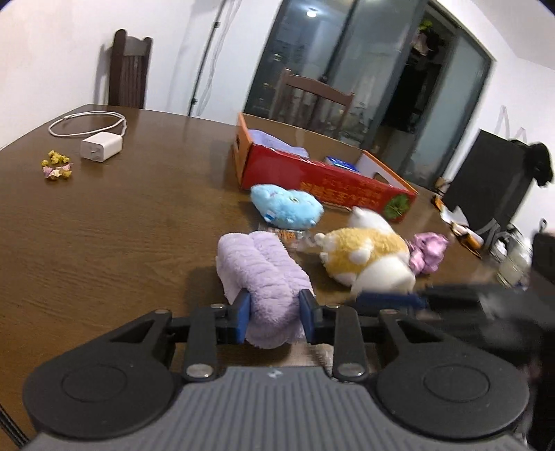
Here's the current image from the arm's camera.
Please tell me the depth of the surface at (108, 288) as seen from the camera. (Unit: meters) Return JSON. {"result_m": 0.17}
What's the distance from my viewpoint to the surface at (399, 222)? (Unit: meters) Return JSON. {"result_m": 0.47}
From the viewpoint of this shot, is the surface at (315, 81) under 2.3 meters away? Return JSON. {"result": true}
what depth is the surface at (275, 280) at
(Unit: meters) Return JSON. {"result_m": 0.15}
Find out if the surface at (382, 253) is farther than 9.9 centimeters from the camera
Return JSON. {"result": true}
